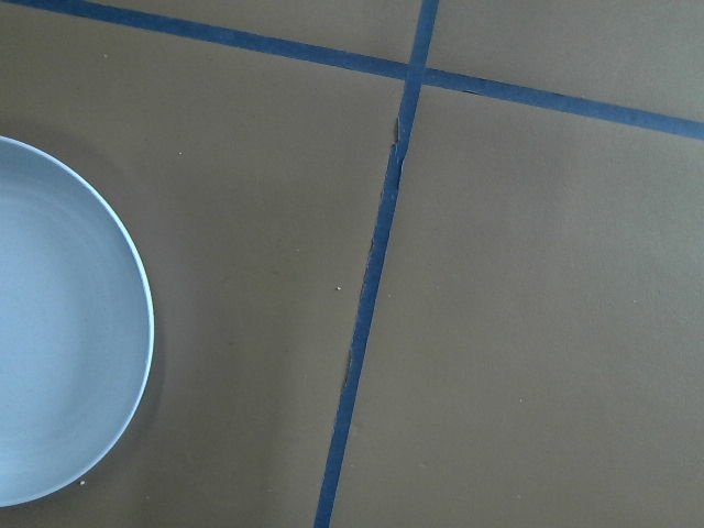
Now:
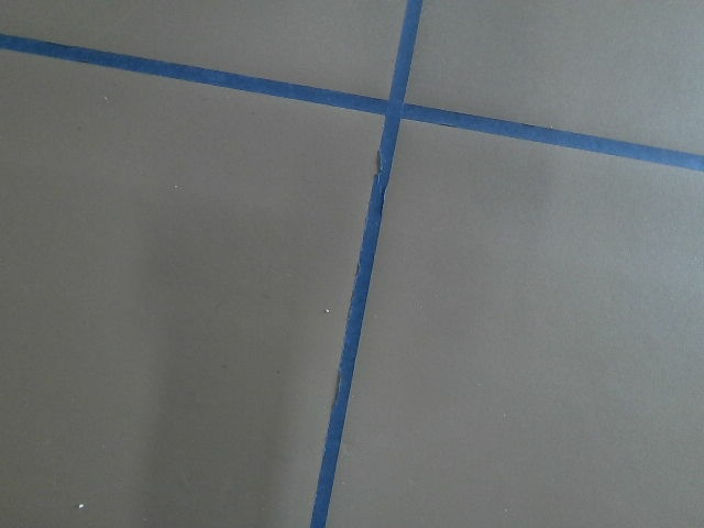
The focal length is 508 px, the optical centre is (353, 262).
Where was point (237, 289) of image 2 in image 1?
[244, 264]
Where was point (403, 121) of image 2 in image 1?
[423, 87]
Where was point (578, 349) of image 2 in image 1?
[600, 333]
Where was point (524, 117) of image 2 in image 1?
[554, 85]
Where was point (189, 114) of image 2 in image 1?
[195, 76]
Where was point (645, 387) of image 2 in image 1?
[668, 374]
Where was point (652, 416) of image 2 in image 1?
[675, 404]
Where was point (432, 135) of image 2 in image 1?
[455, 103]
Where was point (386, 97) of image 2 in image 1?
[407, 60]
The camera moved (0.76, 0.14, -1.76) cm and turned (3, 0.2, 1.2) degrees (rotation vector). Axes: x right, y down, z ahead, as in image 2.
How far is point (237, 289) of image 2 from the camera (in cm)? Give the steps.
Same point in image 1: (244, 264)
Lens distortion: small
With the camera's turn undone = (244, 264) rotated by (-3, -0.2, -1.2) degrees = (242, 293)
Parallax in x = 242 − 237 = 5 px, too small to triangulate
Estimated depth ≈ 34.0 cm
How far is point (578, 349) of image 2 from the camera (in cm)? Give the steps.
Same point in image 1: (600, 333)
Lens distortion: small
With the camera's turn undone = (600, 333) rotated by (-3, -0.2, -1.2) degrees = (602, 355)
Parallax in x = 602 − 578 = 24 px
Pixels from centre = 602 − 353 = 249 px
Depth = (focal length × move right − pixels from centre × move ahead) / parallax = (508 × 0.76 − 249 × (-1.76)) / 24 = (386.08 − (-438.24)) / 24 = 824.32 / 24 = 34.3 cm
